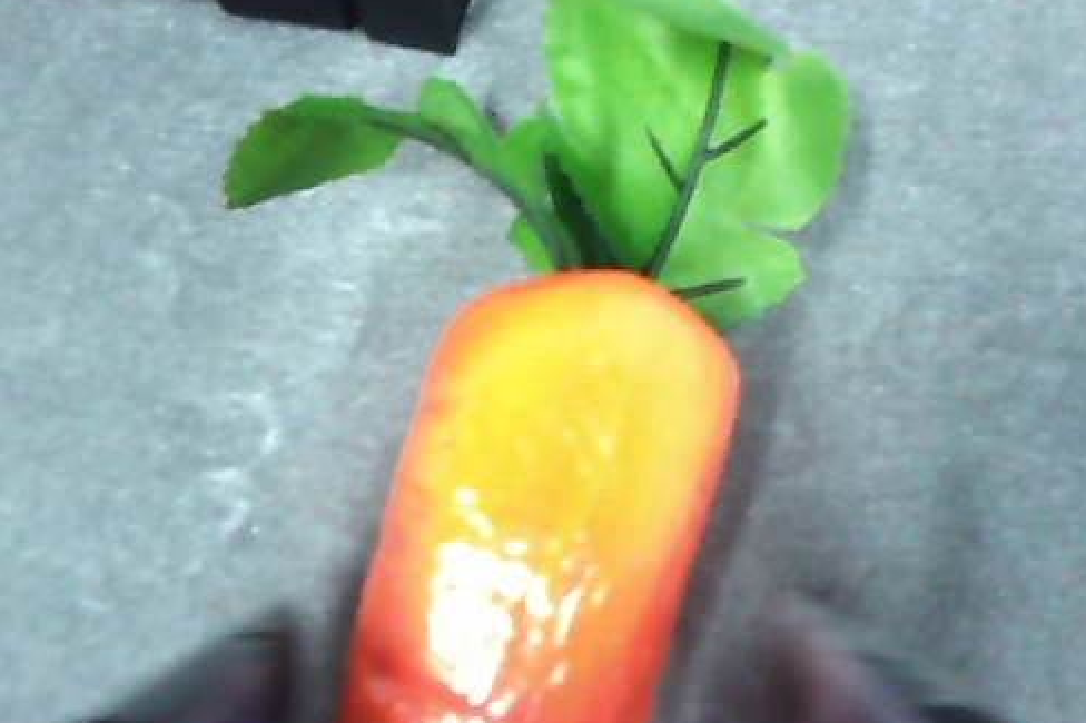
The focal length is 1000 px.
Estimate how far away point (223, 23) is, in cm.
17.8
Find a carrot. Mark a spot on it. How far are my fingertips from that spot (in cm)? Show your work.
Where the fingertips would meet: pixel (544, 626), depth ≈ 13.4 cm
Carrot: pixel (568, 434), depth ≈ 10.8 cm
Forward = object depth - fingertip depth = 10.8 - 13.4 = -2.6 cm
Right of the fingertips ≈ 0.3 cm
Down from the fingertips ≈ -2.6 cm
Distance = √(forward² + right² + down²) = √((-2.6)² + 0.3² + (-2.6)²) = 3.7 cm
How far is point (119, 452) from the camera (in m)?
0.15
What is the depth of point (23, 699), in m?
0.14
